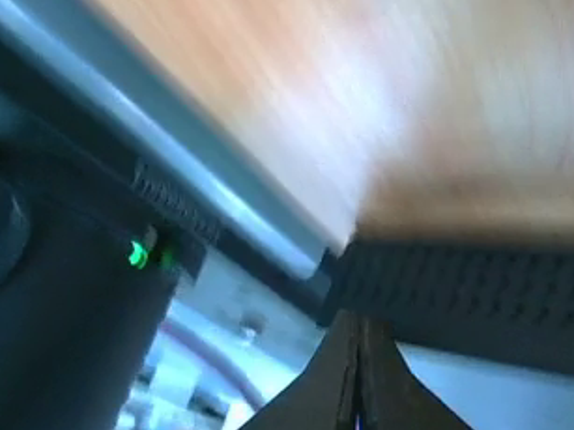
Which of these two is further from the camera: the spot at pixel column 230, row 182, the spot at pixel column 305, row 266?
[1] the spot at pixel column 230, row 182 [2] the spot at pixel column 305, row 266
[2]
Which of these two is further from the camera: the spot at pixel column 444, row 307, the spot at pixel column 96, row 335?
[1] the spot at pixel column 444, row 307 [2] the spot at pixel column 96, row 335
[2]
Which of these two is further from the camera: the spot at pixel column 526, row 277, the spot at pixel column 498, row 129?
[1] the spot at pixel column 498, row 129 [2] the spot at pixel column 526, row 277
[2]
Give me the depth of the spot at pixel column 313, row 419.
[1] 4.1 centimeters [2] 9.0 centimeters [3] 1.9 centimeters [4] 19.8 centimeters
[2]
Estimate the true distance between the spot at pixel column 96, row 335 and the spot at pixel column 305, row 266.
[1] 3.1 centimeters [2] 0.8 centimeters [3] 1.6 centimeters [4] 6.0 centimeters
[4]
